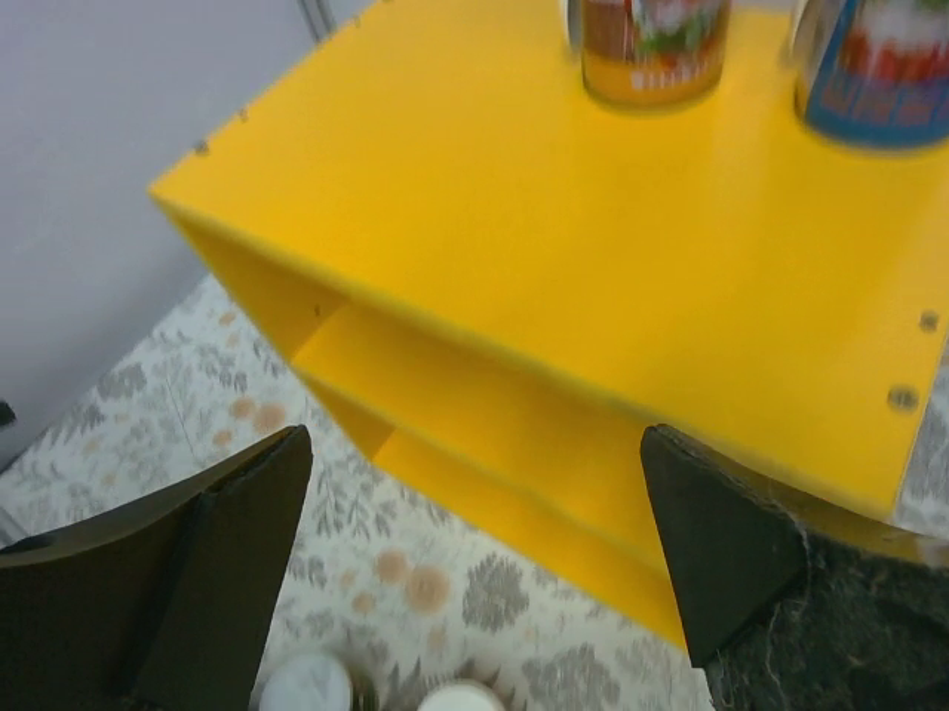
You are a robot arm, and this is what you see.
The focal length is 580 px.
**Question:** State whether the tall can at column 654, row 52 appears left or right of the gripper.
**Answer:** right

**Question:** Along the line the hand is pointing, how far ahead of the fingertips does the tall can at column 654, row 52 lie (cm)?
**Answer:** 17.1 cm

